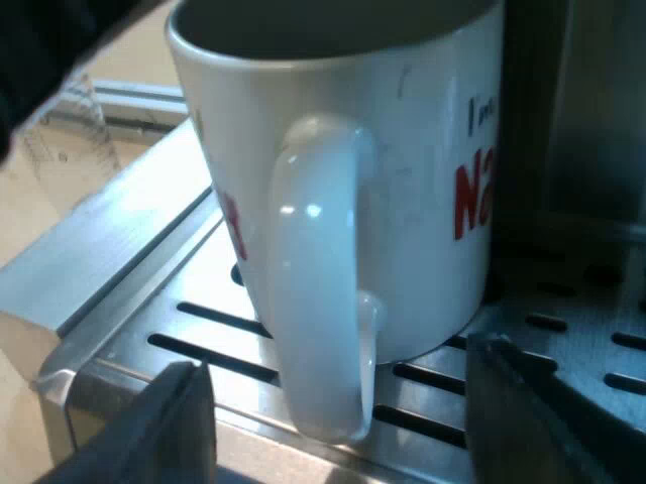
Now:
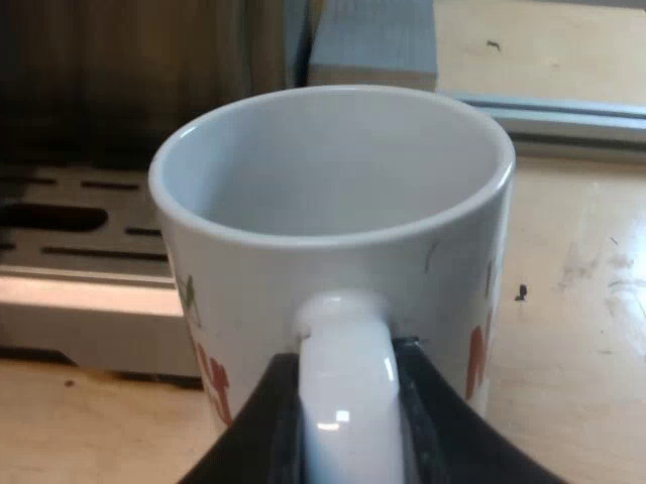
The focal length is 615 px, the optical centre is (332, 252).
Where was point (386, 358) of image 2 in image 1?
moved
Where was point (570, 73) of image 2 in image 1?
out of view
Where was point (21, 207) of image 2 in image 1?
out of view
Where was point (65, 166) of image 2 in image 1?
out of view
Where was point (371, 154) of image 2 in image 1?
out of view
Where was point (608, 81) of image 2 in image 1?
out of view
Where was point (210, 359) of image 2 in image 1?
moved
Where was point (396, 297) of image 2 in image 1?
moved
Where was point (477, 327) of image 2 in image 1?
moved
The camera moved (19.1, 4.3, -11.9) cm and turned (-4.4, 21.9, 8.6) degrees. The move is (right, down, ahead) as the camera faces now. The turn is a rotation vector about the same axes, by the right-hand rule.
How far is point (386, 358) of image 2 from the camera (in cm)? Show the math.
Match in image 1: it moved, so can't triangulate
Depth: about 9.9 cm
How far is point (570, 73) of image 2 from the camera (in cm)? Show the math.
Match in image 1: out of view, so can't triangulate
Depth: about 52.4 cm
